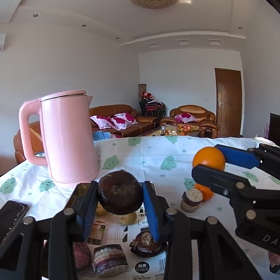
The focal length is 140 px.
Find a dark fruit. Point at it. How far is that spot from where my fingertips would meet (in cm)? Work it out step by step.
Where the fingertips would meet: pixel (120, 186), depth ≈ 13.1 cm
Dark fruit: pixel (120, 192), depth ≈ 10.4 cm
Forward = object depth - fingertip depth = 10.4 - 13.1 = -2.7 cm
Right of the fingertips ≈ 0.0 cm
Down from the fingertips ≈ -0.2 cm
Distance = √(forward² + right² + down²) = √((-2.7)² + 0.0² + (-0.2)²) = 2.7 cm
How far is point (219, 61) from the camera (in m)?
2.724
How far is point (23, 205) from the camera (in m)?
0.233
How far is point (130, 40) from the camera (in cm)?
317.8
